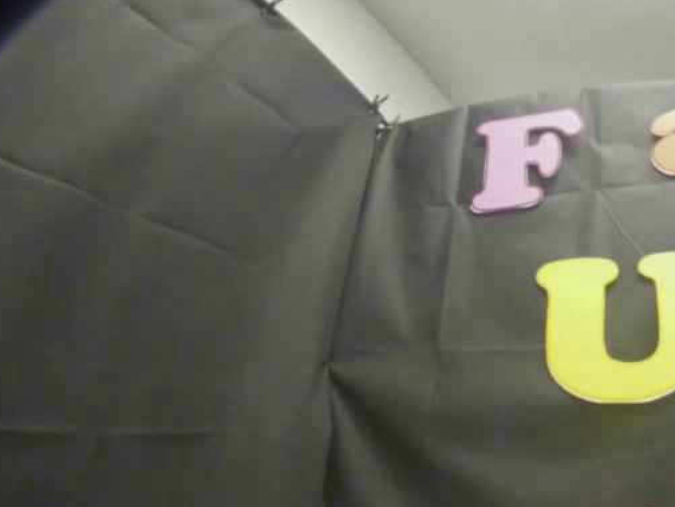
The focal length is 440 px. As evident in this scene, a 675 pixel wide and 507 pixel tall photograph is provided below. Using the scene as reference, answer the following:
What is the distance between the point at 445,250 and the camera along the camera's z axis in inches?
40.98

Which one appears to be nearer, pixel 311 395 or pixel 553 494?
pixel 553 494

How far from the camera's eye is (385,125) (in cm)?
152.3

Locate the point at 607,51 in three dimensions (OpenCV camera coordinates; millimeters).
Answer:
(1409, -1512, 1992)

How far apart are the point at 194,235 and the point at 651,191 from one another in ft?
3.23

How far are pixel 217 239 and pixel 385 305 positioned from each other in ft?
1.45

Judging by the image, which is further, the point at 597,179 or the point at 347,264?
the point at 347,264

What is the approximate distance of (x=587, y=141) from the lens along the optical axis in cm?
94.4

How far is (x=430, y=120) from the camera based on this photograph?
1388 millimetres

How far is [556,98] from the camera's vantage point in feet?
3.59

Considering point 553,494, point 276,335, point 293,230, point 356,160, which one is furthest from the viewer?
point 356,160

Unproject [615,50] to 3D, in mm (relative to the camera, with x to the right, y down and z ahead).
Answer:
(1439, -1516, 1949)

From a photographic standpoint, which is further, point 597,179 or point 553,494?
point 597,179

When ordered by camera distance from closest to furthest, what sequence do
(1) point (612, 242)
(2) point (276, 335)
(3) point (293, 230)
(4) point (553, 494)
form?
(4) point (553, 494) → (1) point (612, 242) → (2) point (276, 335) → (3) point (293, 230)

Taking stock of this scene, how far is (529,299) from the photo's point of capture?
82.4 cm

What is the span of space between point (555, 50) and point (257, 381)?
8.557ft

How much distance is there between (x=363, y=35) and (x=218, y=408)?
7.828 feet

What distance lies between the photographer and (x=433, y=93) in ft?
9.22

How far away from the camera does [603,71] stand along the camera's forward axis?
2132 mm

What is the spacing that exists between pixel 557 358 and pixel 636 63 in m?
2.38

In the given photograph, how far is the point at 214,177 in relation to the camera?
0.94 meters

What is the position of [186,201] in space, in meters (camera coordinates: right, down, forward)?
(-0.328, -0.132, 0.873)

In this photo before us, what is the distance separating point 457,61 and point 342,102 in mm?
1704
